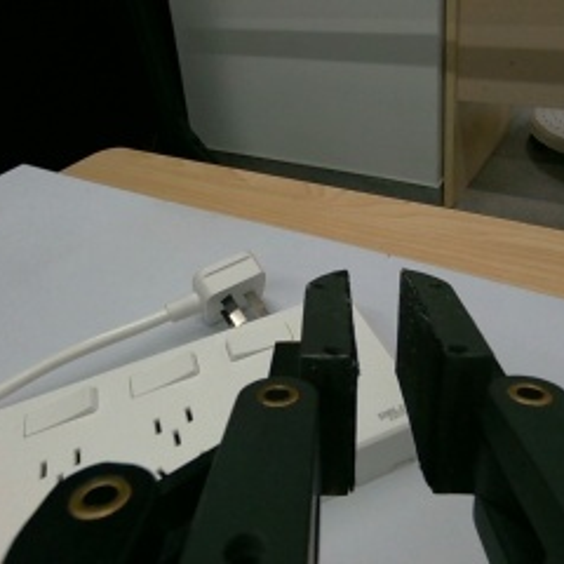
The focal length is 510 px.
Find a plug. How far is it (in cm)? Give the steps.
Pixel: (229, 283)
Edge pixels: (202, 304), (263, 279)
Span in the image = sqrt((263 - 202)^2 + (304 - 279)^2) = 66 px
Physical span: about 3.4 cm
Distance = focal length * physical span / span in the image = 510 * 3.4 / 66 = 26.3 cm
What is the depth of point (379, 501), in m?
0.193
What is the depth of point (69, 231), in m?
0.389
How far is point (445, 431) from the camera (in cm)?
8.0
